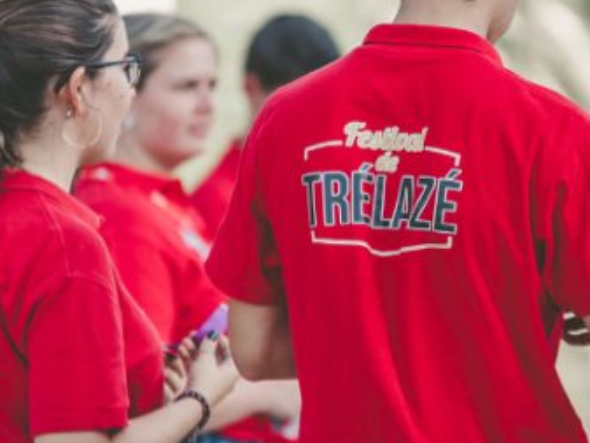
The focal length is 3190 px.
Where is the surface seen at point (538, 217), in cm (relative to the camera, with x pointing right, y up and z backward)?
(42, 1, -555)

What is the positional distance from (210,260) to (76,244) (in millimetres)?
466

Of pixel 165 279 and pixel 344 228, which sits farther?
pixel 165 279

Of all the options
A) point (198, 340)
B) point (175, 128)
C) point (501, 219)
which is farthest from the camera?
point (175, 128)

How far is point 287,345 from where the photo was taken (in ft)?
21.2

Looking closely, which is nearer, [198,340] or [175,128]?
[198,340]

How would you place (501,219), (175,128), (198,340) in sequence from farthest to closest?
1. (175,128)
2. (198,340)
3. (501,219)

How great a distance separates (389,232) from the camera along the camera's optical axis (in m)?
5.75

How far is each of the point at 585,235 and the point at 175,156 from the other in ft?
12.8

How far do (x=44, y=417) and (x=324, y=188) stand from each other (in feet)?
2.18

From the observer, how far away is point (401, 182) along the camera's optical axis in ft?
18.7

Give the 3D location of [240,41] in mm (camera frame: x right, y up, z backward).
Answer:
(-213, 707, -12498)

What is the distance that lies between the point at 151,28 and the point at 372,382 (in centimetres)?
378

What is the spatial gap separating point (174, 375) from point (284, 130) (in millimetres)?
833

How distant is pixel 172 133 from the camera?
923 cm

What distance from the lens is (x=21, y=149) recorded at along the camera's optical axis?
635 cm

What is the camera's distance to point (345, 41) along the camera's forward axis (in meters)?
12.8

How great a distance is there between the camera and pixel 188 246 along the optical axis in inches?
324

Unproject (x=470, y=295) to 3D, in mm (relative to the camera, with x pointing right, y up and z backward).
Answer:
(307, -129, -5597)

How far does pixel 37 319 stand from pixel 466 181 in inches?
33.4

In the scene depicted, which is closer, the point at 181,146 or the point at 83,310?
the point at 83,310

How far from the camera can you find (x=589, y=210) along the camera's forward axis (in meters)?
5.47

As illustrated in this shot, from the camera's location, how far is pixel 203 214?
10512 millimetres
